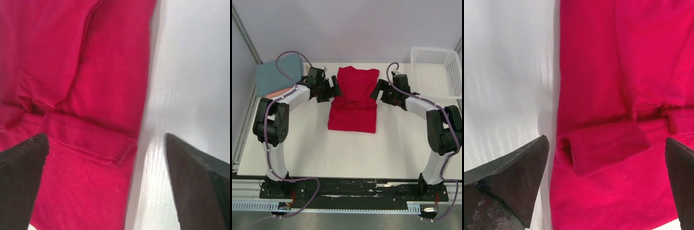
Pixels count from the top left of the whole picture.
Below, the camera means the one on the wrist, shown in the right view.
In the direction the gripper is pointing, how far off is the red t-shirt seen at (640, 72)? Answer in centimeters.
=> 9.0 cm
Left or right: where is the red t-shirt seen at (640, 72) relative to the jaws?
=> right
